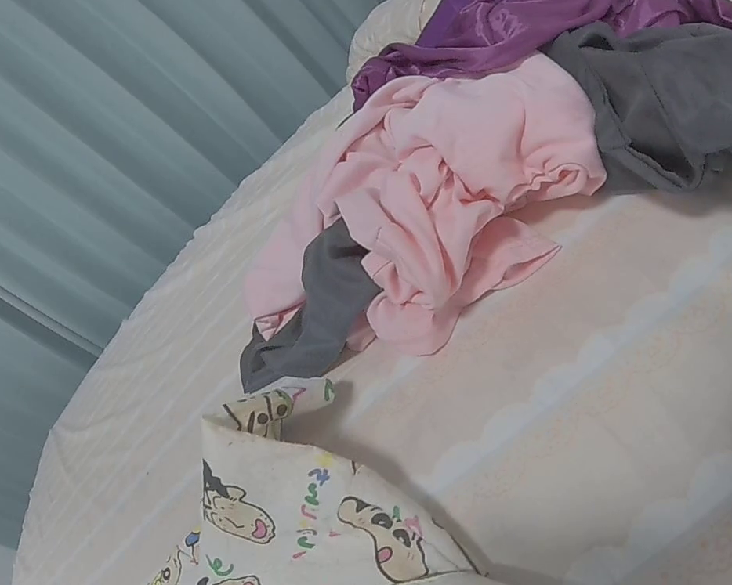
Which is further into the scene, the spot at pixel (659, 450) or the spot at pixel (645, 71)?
The farther one is the spot at pixel (645, 71).
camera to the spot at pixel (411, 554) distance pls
Close to 14.5cm.
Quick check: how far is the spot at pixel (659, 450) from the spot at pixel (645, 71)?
Around 16.9cm, point to point.
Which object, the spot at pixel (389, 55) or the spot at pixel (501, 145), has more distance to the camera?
The spot at pixel (389, 55) is the farther one.
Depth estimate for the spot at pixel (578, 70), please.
It's about 21.0cm away.
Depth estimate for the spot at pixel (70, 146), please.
Somewhere near 112.7cm.
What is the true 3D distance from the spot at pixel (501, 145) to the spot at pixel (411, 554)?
I'd say 21.2cm.
